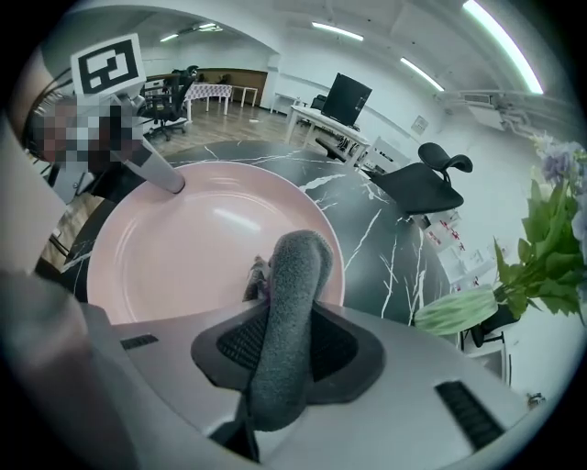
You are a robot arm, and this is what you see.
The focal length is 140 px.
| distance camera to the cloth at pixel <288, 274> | 3.8 inches |
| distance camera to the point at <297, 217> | 7.1 inches |
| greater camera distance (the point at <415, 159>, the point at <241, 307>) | the point at <415, 159> |
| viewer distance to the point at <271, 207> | 7.4 inches |
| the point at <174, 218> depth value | 5.4 inches |
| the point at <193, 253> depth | 4.9 inches |
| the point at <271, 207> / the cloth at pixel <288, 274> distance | 4.6 inches |
